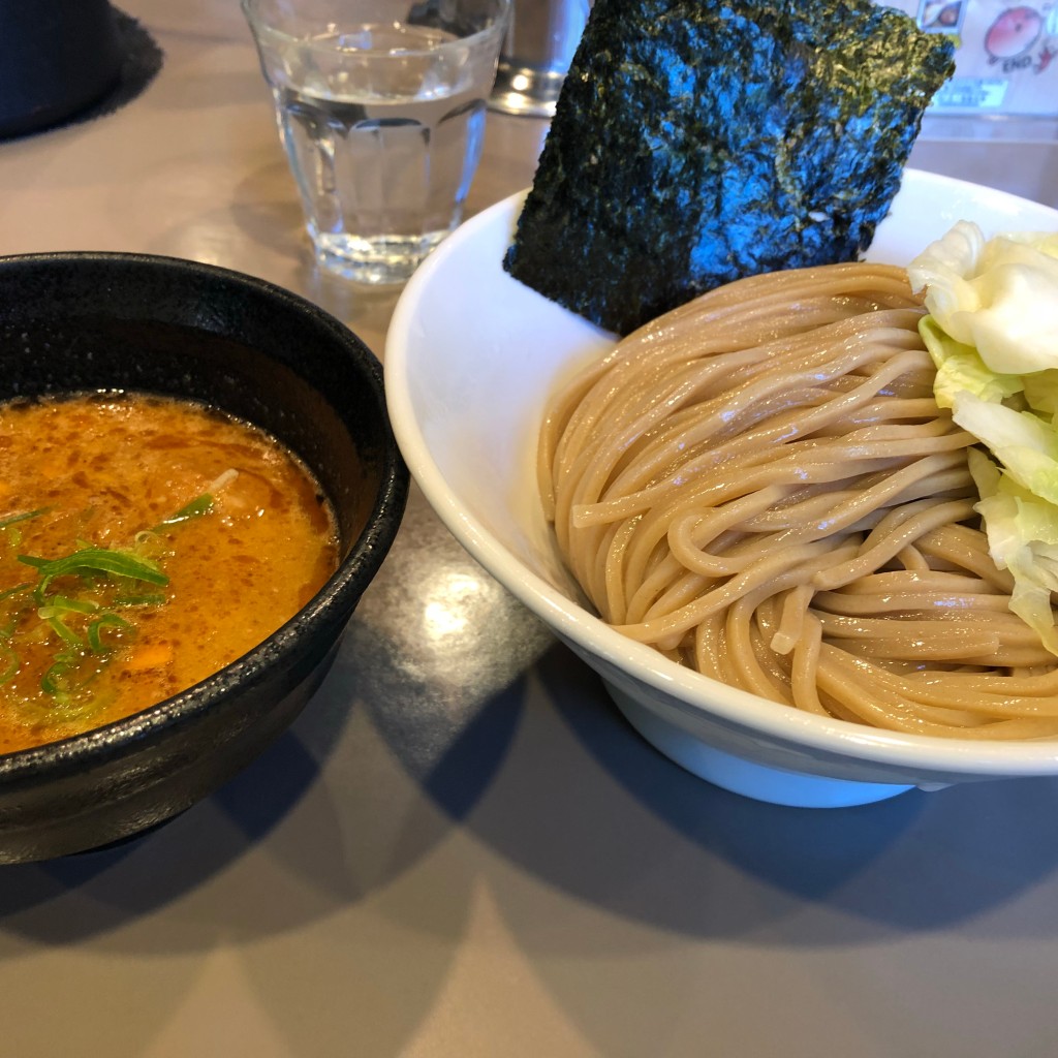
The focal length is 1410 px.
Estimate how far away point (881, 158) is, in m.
0.401
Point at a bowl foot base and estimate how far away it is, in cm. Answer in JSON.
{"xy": [747, 769], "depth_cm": 35.6}
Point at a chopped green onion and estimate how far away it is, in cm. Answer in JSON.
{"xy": [95, 566], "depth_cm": 34.6}
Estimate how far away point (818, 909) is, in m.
0.346
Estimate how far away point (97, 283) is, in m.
0.377
